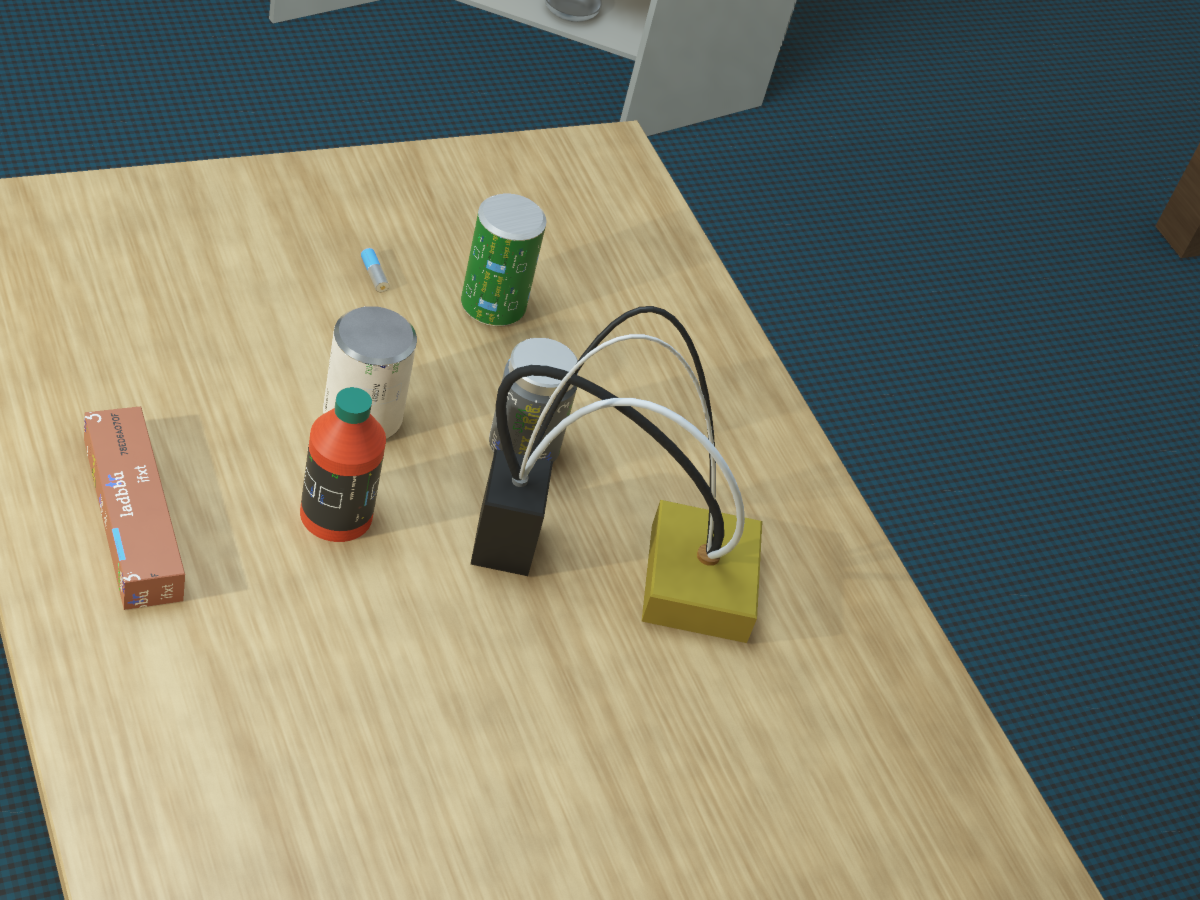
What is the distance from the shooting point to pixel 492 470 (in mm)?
1680

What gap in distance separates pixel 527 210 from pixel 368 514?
0.357 metres

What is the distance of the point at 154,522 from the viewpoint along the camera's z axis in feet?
5.343

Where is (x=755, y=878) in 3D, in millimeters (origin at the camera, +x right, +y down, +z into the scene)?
(124, 342, 1554)

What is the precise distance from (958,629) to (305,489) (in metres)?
1.262

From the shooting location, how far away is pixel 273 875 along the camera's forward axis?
1.472 metres

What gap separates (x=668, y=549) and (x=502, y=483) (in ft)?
0.535

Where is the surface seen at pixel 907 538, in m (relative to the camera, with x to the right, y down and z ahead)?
(0.438, 0.126, 2.773)

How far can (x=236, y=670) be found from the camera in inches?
62.61

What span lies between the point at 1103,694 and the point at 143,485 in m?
1.494

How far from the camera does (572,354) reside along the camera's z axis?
5.751 ft

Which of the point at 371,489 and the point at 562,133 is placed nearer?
the point at 371,489

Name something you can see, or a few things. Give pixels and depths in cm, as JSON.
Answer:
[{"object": "can", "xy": [503, 259], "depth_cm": 185.7}]

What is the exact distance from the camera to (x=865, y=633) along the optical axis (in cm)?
175.1

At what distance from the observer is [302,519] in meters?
1.706

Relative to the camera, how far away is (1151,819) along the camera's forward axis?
252.0 centimetres

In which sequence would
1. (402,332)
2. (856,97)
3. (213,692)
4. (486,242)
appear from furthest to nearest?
(856,97) → (486,242) → (402,332) → (213,692)

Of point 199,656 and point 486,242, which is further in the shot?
point 486,242
